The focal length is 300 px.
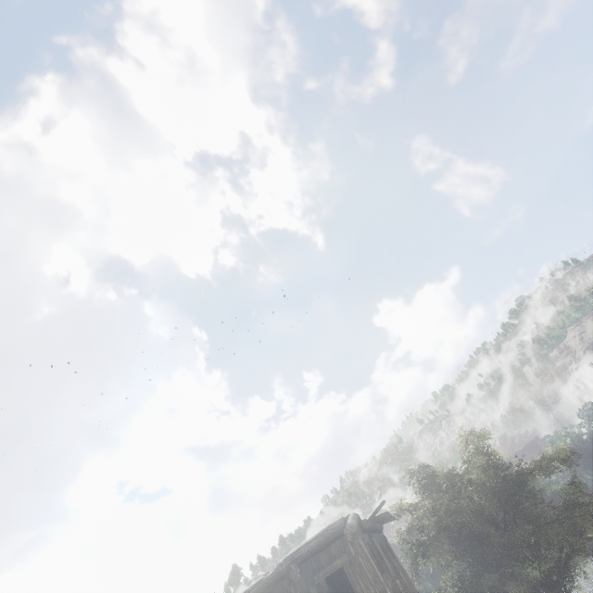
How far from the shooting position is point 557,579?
56.0 ft

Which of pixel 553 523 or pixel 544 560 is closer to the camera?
pixel 544 560

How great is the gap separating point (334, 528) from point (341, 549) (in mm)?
605

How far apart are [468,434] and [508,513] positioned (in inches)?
197

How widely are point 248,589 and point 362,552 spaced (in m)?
4.22

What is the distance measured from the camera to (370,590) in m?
9.23

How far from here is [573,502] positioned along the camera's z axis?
56.9ft

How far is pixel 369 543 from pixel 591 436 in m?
58.9

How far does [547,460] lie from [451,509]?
6598 mm

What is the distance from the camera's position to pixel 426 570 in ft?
148

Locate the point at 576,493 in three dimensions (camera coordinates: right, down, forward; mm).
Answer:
(16646, 11694, 17609)

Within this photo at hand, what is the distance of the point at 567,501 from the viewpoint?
17406 millimetres

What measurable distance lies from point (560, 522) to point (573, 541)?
2244 millimetres

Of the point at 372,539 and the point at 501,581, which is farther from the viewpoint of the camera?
the point at 501,581

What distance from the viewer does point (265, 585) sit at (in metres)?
10.1

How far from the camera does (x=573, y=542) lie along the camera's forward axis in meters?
16.0

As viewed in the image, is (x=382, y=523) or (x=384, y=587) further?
(x=382, y=523)

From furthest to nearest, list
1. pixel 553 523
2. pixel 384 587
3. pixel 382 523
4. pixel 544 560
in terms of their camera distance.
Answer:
pixel 553 523, pixel 544 560, pixel 382 523, pixel 384 587

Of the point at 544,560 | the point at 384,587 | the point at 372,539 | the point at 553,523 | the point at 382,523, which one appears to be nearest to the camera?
the point at 384,587

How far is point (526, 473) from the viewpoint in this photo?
18.2 meters

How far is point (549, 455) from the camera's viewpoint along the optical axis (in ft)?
65.1

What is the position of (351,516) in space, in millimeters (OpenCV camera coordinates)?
(2150, 8582, 11562)

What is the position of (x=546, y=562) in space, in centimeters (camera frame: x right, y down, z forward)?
(1413, 1508, 1678)
